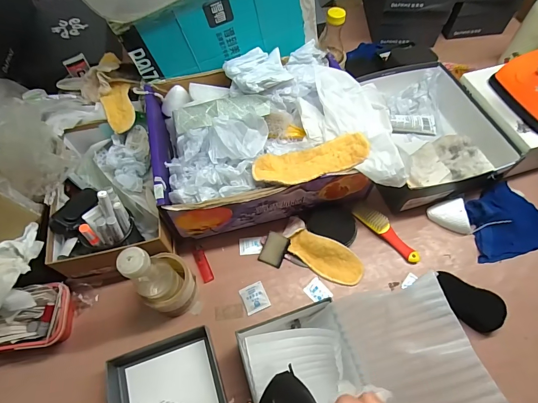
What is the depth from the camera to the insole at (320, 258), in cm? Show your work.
Opposite edges: (289, 238), (362, 277)
Actual span across the view ≈ 15.6 cm
Span in pixels = √((362 − 289)² + (277 − 238)²) = 83 px
Focal length ≈ 330 px
Depth = focal length × actual span ÷ span in pixels = 330 × 15.6 ÷ 83 = 62.0 cm
